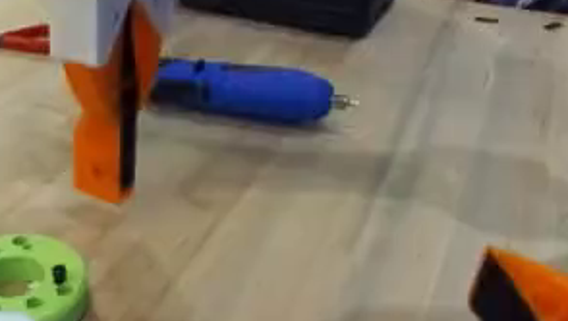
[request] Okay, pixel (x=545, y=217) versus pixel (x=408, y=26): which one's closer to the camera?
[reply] Closer: pixel (x=545, y=217)
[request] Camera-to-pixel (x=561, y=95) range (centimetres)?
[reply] I'd estimate 73.3 centimeters.
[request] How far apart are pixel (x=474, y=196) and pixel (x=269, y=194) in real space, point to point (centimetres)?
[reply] I get 15.2 centimeters.
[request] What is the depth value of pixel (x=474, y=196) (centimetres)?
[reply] Close to 55.9 centimeters.
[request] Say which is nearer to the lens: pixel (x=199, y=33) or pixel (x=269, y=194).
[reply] Pixel (x=269, y=194) is closer.
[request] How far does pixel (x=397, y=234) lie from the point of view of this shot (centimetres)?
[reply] It's about 50.6 centimeters away.
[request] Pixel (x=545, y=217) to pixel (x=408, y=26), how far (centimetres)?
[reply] Best guess: 38.9 centimeters.
